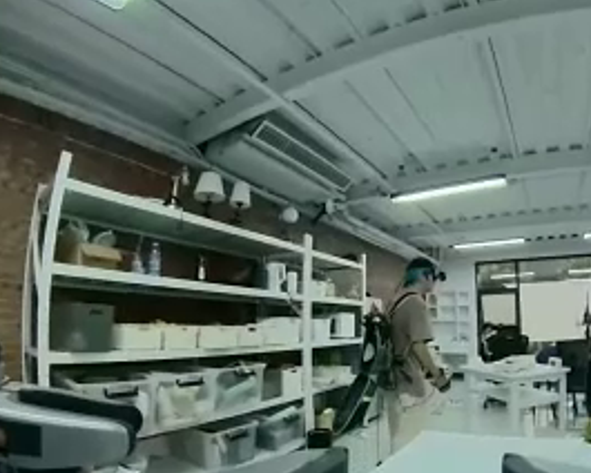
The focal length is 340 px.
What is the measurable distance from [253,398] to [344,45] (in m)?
2.489

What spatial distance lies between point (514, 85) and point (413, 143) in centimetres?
116.8

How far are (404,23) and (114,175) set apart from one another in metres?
2.233

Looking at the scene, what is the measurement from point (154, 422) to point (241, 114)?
83.29 inches

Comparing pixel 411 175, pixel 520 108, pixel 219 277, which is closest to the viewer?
pixel 520 108

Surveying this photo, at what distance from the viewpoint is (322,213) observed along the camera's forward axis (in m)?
3.619

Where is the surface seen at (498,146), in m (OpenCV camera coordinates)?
(1.891, -0.961, 2.873)

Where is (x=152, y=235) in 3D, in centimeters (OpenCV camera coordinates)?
(-109.2, -2.6, 269.0)

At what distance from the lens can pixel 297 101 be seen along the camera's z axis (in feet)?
9.166

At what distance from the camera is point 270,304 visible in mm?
3405

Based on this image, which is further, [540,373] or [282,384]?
[282,384]

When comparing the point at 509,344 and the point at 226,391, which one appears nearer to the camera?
the point at 226,391

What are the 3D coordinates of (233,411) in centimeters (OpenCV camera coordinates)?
(-49.1, 118.1, 223.5)

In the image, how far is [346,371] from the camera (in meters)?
3.226

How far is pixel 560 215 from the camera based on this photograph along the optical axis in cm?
392.7

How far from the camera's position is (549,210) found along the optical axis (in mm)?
4045

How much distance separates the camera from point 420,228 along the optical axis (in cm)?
527.2

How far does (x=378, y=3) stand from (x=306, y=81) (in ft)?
2.145

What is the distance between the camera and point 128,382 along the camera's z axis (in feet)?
5.614

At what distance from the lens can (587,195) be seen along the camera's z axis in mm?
3363

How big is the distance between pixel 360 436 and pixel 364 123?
3.049 metres

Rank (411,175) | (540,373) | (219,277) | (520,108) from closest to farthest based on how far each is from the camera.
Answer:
(540,373) < (520,108) < (219,277) < (411,175)

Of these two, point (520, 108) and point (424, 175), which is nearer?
point (520, 108)
